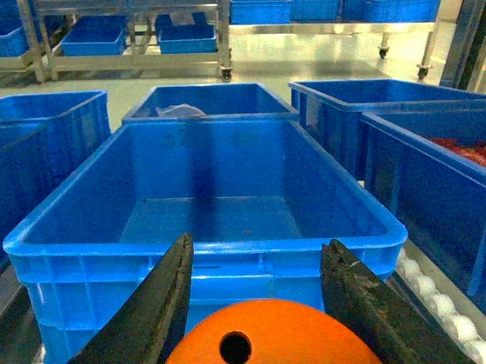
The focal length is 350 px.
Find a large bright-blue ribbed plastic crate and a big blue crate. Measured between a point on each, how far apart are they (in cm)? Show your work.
Large bright-blue ribbed plastic crate: at (429, 185), depth ~ 51.3 cm
Big blue crate: at (229, 183), depth ~ 70.8 cm
Difference across the image ~ 28.6 cm
Depth difference = 70.8 - 51.3 = 19.5 cm
Distance = sqrt(difference across the image**2 + depth difference**2) = sqrt(28.6**2 + 19.5**2) = 34.6 cm
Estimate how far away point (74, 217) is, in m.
0.40
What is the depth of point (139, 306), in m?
0.07
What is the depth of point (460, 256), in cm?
46.5
